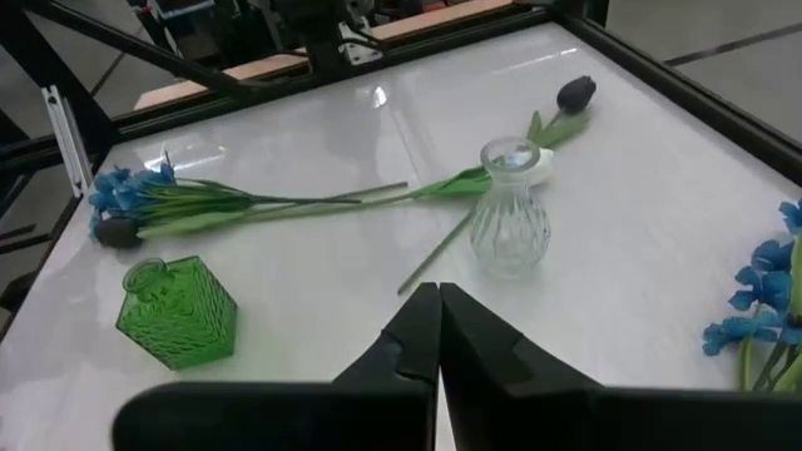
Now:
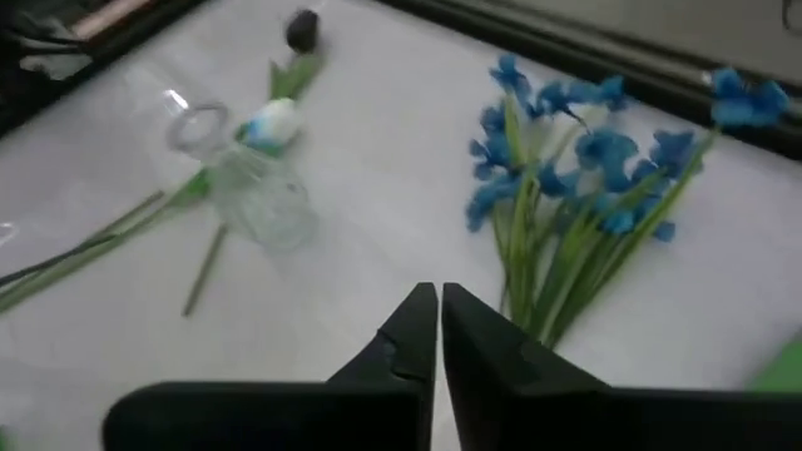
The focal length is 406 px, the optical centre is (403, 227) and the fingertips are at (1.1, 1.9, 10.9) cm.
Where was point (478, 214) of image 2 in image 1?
[720, 341]
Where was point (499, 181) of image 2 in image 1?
[765, 321]
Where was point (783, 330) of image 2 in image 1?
out of view
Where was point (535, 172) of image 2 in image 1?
out of view
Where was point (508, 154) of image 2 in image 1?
[787, 298]
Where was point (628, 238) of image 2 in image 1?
out of view
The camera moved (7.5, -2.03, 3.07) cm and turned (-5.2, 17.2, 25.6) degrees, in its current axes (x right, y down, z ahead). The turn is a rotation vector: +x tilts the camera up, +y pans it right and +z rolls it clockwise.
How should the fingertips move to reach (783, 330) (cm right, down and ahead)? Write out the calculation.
Match in image 1: out of view, so can't triangulate
Depth ≈ 20.5 cm
Right of the camera ≈ 19.5 cm
Down from the camera ≈ 5.3 cm
Offset = (right, down, depth) - fingertips = (19.5, 5.3, 20.5) - (1.1, 1.9, 10.9) = (18.4, 3.4, 9.6) cm
Would the fingertips close on that exact spot? no
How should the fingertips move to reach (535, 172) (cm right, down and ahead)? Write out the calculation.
Match in image 1: out of view, so can't triangulate
Depth ≈ 25.4 cm
Right of the camera = (x - centre x) · depth / focal length = (535 - 403) · 25.4 / 406 = 8.3 cm
Down from the camera = (y - centre y) · depth / focal length = (172 - 227) · 25.4 / 406 = -3.4 cm
Offset = (right, down, depth) - fingertips = (8.3, -3.4, 25.4) - (1.1, 1.9, 10.9) = (7.2, -5.3, 14.5) cm
Would the fingertips close on that exact spot? no
